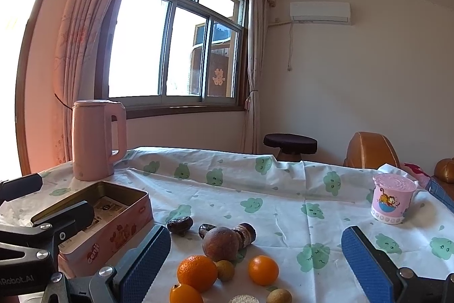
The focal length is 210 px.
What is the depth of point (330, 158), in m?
2.480
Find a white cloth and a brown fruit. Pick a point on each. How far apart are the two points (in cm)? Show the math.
White cloth: pixel (298, 214), depth: about 39.1 cm
Brown fruit: pixel (220, 243), depth: about 23.9 cm
Difference in the image plane: about 12.8 cm
Depth difference = 39.1 - 23.9 = 15.2 cm
Distance = sqrt(difference in the image plane^2 + depth difference^2) = sqrt(12.8^2 + 15.2^2) = 19.9 cm
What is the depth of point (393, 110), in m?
1.990
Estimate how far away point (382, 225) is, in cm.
35.6
